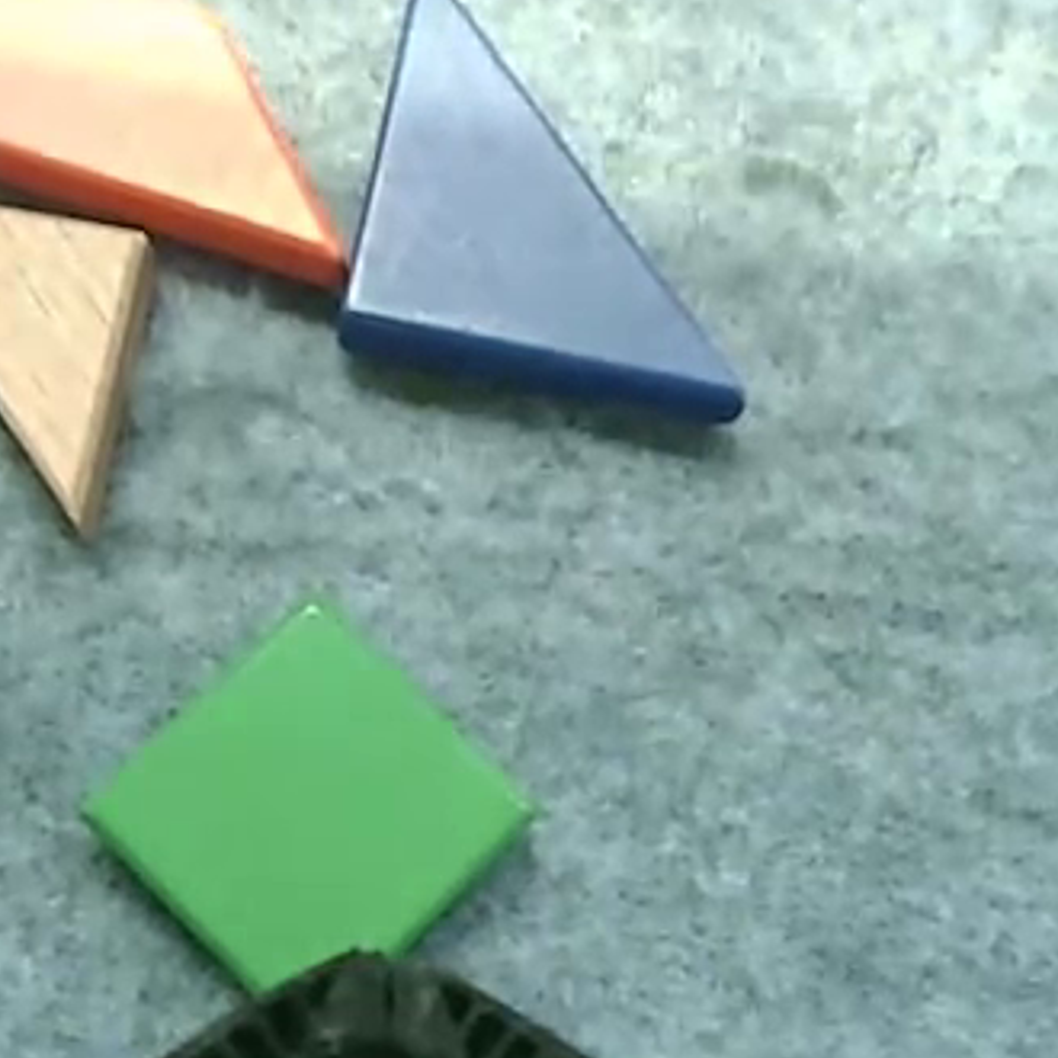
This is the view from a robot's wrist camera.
- width of the green square (cm): 4
- the wooden triangle @ column 40, row 309 distance from viewpoint (cm): 16
- viewer distance to the orange parallelogram (cm): 17
